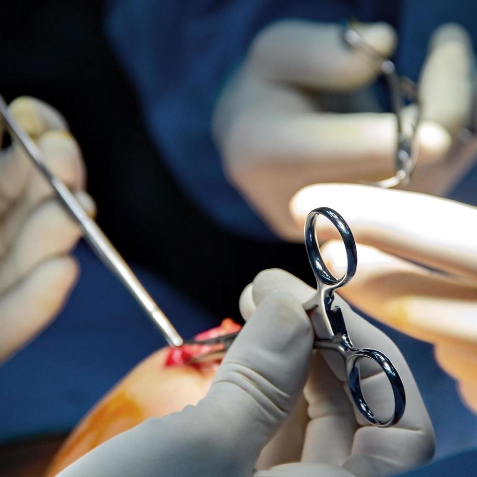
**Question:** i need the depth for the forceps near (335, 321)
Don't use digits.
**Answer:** thirty-six centimetres

